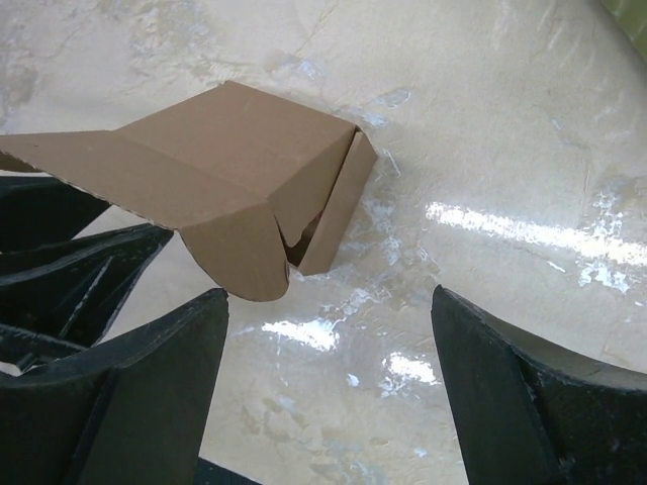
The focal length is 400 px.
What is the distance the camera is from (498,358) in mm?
89

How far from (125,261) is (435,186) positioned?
0.213m

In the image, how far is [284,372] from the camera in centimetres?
32.4

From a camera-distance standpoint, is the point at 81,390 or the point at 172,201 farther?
the point at 172,201

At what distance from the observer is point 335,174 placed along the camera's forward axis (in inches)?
9.78

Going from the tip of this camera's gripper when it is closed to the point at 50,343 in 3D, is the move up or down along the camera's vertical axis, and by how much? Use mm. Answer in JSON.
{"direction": "down", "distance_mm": 28}

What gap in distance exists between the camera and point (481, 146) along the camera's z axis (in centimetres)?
28.8

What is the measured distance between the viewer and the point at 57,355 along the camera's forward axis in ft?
0.640

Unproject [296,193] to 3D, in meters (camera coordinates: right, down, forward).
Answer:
(-0.018, -0.029, 0.210)

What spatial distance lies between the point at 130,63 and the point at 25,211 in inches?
8.91

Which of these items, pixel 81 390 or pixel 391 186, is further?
pixel 391 186

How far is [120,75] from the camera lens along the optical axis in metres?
0.383

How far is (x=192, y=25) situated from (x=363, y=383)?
1.144 feet

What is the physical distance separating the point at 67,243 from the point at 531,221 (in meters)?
0.282

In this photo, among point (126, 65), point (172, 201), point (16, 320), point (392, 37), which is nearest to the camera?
point (172, 201)

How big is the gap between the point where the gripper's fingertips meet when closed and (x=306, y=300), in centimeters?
17.4

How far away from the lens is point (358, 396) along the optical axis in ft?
1.006

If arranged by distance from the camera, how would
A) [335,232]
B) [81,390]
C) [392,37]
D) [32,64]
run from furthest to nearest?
[32,64] > [392,37] > [335,232] > [81,390]

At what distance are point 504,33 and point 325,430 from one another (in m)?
0.329

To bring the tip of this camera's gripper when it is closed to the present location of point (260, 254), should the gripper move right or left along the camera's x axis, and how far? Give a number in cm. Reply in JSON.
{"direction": "left", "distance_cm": 3.0}

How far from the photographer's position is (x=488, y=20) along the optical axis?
28.9cm

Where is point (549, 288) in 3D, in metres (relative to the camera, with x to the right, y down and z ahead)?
(0.150, 0.027, 0.272)

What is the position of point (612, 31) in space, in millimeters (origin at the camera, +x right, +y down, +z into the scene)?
(190, -147, 266)

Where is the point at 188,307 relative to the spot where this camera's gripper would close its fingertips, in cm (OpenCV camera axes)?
(-4.2, 0.0, -2.9)

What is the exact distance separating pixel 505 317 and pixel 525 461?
219 mm

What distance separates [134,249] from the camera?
0.217 meters

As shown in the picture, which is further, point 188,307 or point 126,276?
point 126,276
